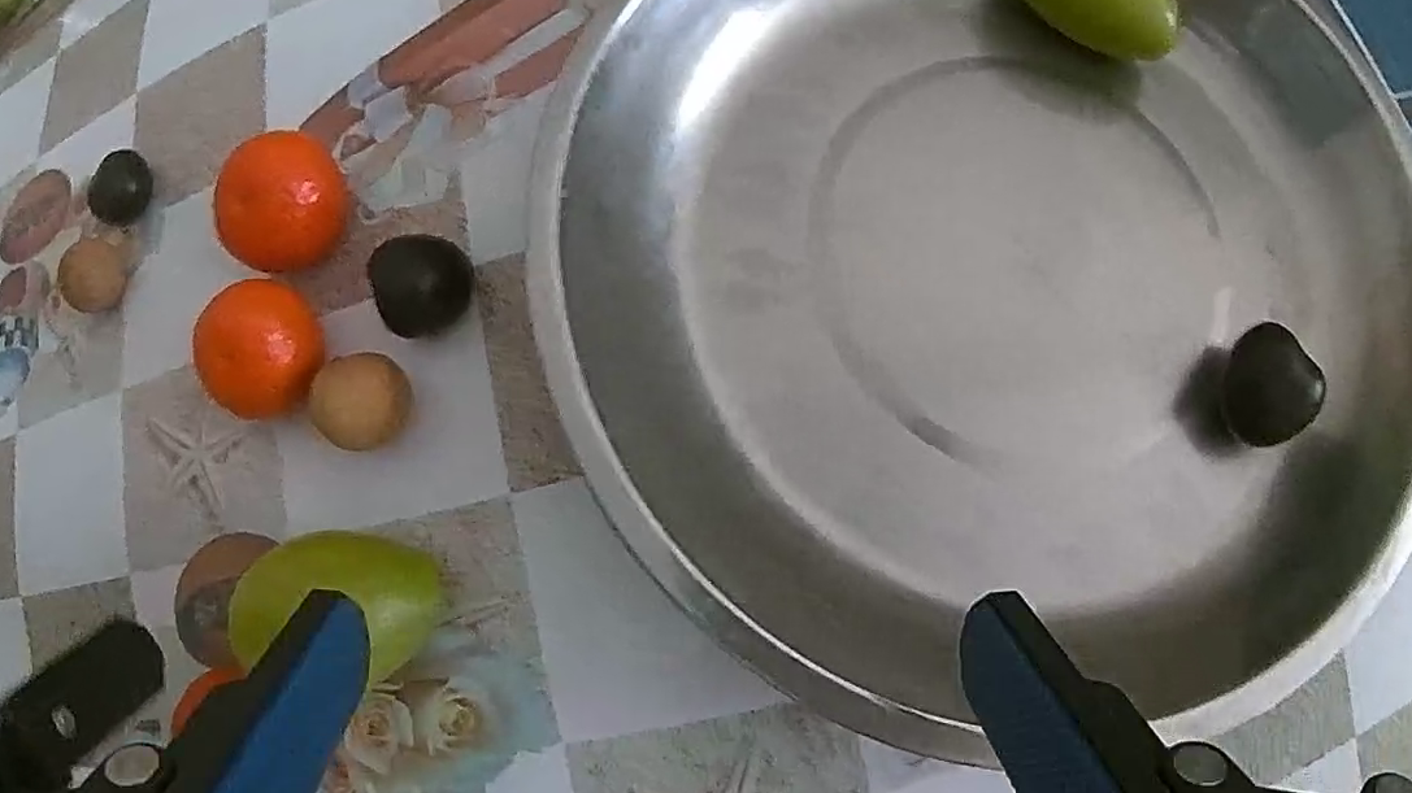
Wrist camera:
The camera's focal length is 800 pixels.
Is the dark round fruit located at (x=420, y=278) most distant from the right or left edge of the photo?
Right.
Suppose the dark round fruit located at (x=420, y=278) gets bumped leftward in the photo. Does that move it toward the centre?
No.
